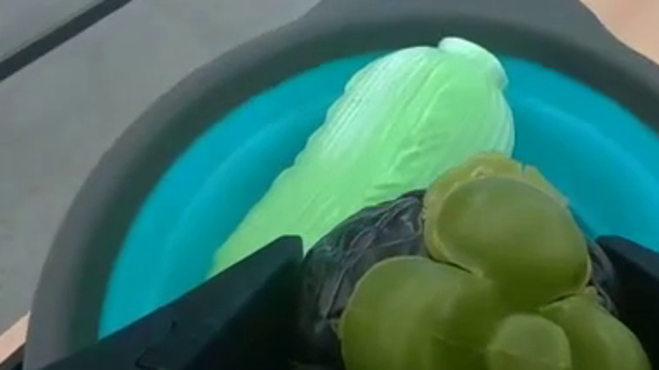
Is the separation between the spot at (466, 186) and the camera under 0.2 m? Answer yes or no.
Yes.
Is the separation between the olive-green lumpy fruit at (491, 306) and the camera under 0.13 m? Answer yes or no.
Yes.
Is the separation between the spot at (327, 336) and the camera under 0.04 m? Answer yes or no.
No.
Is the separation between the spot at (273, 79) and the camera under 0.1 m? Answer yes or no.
No.
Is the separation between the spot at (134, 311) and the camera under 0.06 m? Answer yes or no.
No.
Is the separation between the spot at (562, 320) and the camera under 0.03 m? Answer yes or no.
No.
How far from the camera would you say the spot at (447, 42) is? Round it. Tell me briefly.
Somewhere near 0.17 m.
